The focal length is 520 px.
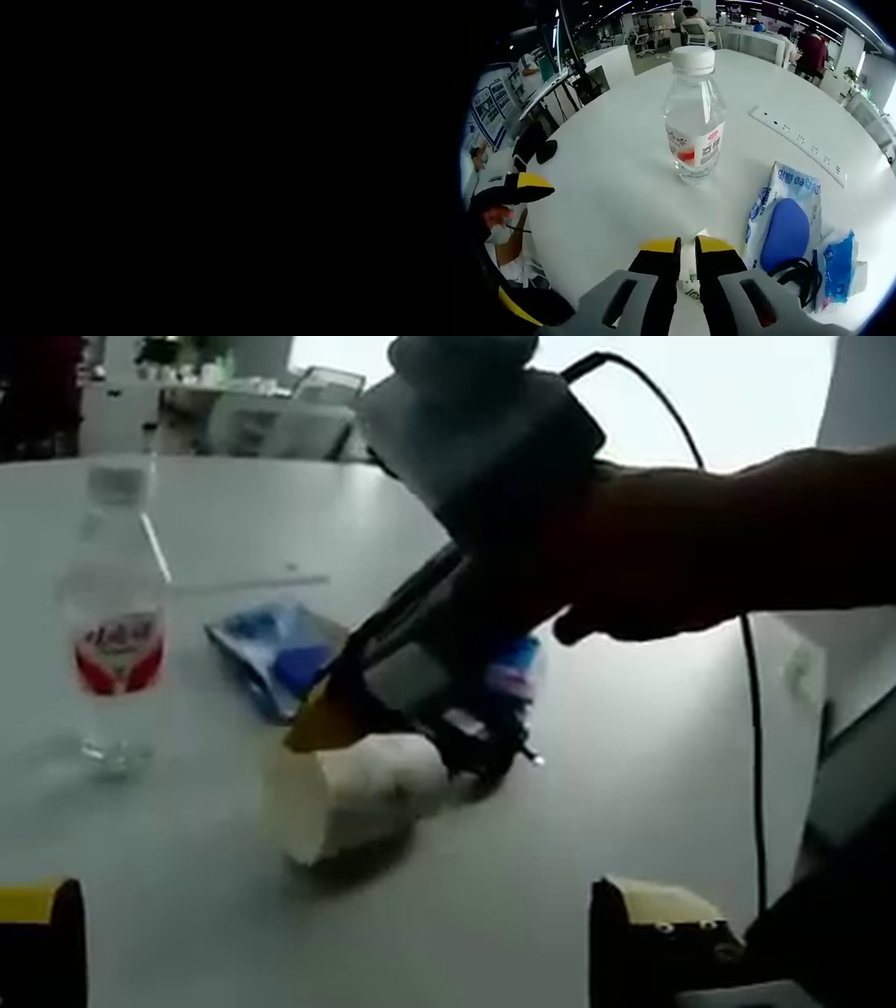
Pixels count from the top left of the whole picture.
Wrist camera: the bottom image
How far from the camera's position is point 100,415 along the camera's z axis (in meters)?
2.459

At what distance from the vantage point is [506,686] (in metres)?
0.460

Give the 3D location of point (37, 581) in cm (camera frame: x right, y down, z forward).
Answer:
(-42.6, -9.0, 40.8)

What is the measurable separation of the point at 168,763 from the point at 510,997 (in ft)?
0.836

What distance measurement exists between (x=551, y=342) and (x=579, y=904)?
9.339 ft

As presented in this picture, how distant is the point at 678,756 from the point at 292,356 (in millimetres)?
4584

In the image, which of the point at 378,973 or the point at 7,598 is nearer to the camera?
the point at 378,973

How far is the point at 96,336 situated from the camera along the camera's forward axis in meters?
3.499

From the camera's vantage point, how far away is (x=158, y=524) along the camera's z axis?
590 millimetres

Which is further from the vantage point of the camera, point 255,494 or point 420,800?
point 255,494

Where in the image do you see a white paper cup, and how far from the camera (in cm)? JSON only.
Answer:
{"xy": [351, 793], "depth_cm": 24.2}

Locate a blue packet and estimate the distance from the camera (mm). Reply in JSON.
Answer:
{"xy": [278, 647], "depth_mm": 406}

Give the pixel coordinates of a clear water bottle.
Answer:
[114, 635]

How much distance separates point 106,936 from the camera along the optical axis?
0.192 metres

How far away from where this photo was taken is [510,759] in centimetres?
39.0

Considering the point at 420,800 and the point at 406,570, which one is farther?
the point at 406,570

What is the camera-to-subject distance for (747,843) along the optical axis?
389mm

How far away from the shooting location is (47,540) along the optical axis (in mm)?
480

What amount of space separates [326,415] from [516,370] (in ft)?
4.226

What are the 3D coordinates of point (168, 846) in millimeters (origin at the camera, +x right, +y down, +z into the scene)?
(-155, 103, 251)
